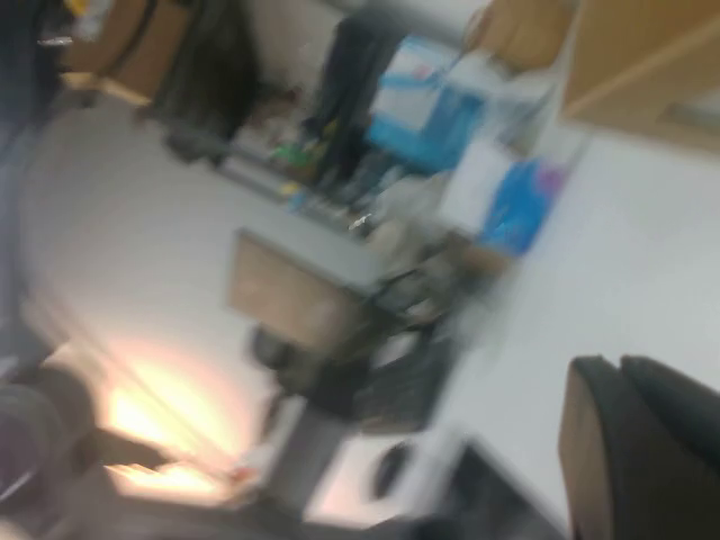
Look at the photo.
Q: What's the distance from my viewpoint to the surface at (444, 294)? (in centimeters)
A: 122.9 cm
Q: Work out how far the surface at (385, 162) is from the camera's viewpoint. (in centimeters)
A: 200.3 cm
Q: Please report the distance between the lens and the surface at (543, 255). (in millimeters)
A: 970 mm
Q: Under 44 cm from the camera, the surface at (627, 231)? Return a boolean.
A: False
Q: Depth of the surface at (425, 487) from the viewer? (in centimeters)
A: 100.9 cm
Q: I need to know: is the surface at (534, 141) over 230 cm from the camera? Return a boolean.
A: False
